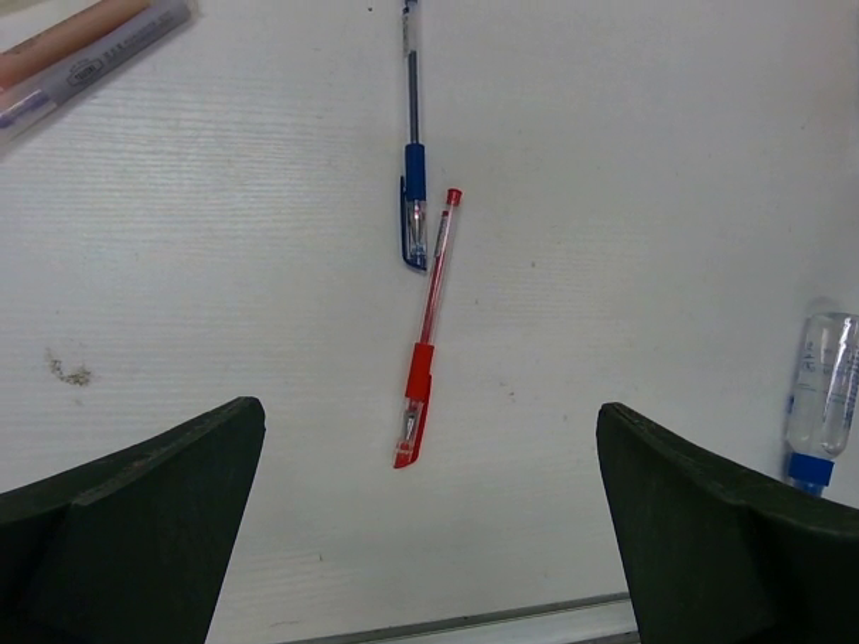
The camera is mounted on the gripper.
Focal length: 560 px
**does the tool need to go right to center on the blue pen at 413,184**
nope

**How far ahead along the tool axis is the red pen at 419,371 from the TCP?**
91 mm

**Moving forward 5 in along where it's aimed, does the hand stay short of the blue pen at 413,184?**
yep

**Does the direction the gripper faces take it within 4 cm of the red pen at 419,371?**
nope

